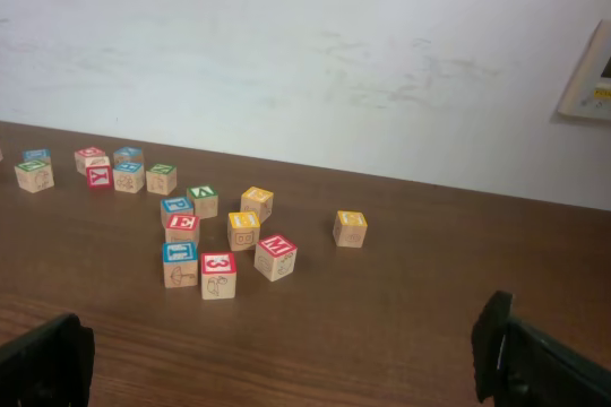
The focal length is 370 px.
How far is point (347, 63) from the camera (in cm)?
54.3
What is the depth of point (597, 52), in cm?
49.0
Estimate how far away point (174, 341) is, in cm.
29.3
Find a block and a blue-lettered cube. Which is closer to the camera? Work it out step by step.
Block: at (218, 270), depth ≈ 32.8 cm
Blue-lettered cube: at (128, 174), depth ≈ 48.0 cm
Depths: 32.8 < 48.0
Answer: block
